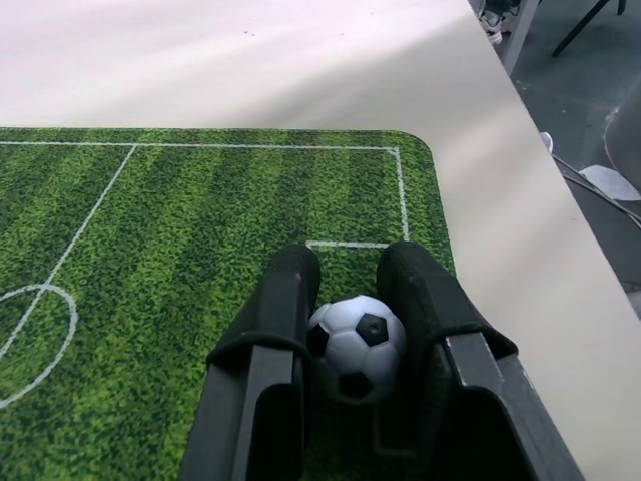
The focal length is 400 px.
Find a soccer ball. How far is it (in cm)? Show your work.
Position in the image: (355, 336)
Edges: (348, 298), (369, 402)
Size in the image = sqrt((369 - 348)**2 + (402 - 298)**2) = 106 px
True size ~ 2.0 cm
Depth = focal length * true size / size in the image = 400 * 2.0 / 106 = 7.5 cm
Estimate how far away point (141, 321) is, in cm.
10.1
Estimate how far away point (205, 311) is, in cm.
10.2
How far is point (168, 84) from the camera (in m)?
0.214
